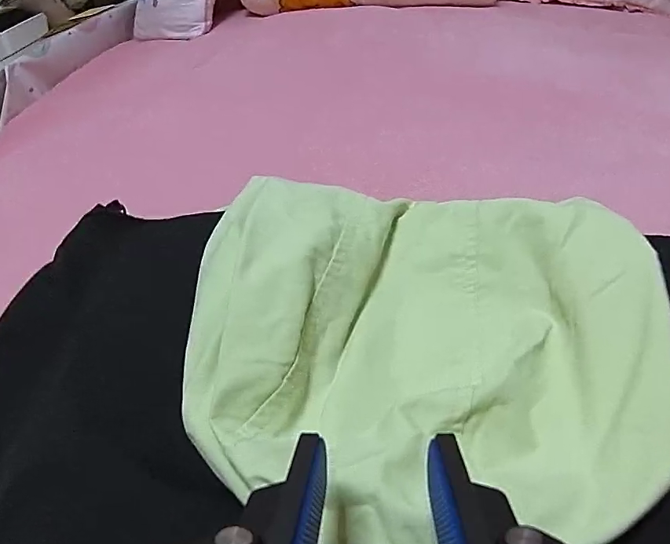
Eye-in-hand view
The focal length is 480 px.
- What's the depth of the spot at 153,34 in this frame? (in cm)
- Roughly 110.7 centimetres from the viewpoint.
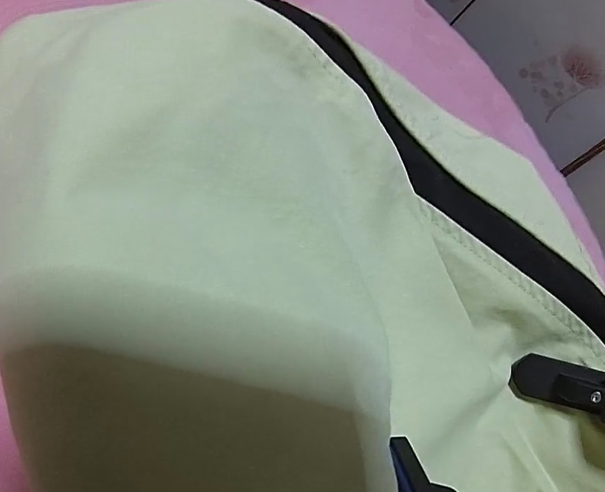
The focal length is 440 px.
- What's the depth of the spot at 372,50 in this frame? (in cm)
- Roughly 45.8 centimetres from the viewpoint.
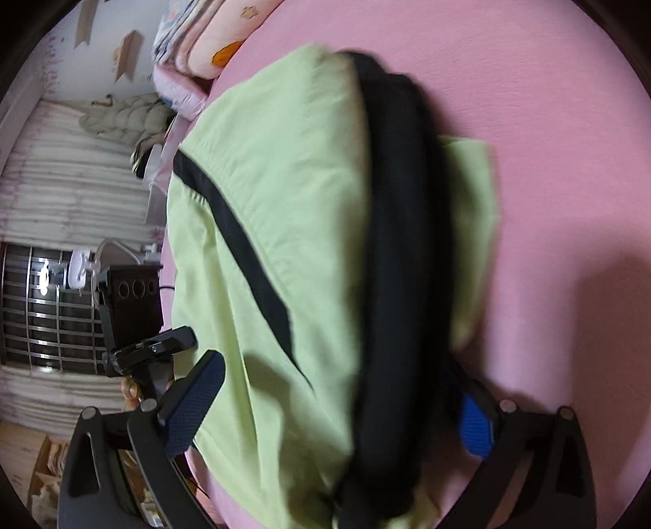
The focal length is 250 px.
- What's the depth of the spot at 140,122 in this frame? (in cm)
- Roughly 106.9 centimetres from the viewpoint.
